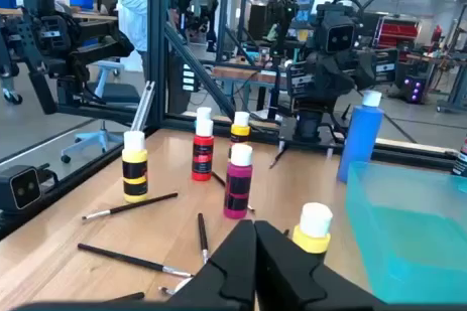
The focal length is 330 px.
If the yellow bottle @ (133, 154) is dragged toward the tall pink bottle @ (239, 169), which side of the yellow bottle @ (133, 154) trails, left or right?

left

If a laser pointer held at the tall pink bottle @ (239, 169) put its dot on the yellow bottle @ (133, 154), in which direction across the image was it shining, right or left?

left

